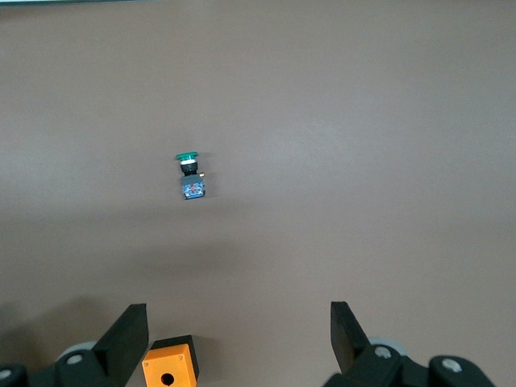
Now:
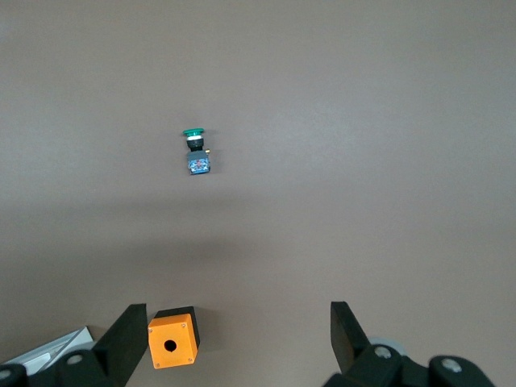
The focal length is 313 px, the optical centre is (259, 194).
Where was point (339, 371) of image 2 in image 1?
on the gripper
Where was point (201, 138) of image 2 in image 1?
[195, 161]
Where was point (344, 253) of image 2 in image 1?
[346, 275]
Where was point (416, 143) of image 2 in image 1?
[416, 160]
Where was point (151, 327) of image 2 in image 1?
[147, 360]
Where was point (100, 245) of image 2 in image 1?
[93, 274]
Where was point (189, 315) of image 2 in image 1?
[186, 346]
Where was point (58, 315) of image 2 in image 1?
[50, 349]
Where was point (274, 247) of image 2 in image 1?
[273, 271]
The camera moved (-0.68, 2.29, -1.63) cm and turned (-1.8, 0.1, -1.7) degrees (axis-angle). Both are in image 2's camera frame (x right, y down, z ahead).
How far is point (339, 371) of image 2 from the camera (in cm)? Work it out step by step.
In image 1: it moves with the camera, so can't triangulate
Depth: about 61.1 cm
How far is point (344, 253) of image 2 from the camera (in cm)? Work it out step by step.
In image 1: (346, 275)
Lens distortion: small
Corrected for the turn = (346, 275) rotated by (1.8, -0.1, 1.7) degrees = (342, 267)
Parallax in y = 267 - 253 = 14 px
Pixels from centre = 267 - 194 = 73 px
Depth = (focal length * move down - pixels from centre * move ahead) / parallax = (313 * 2.29 - 73 * (-1.63)) / 14 = (716.77 - (-118.99)) / 14 = 835.76 / 14 = 59.7 cm
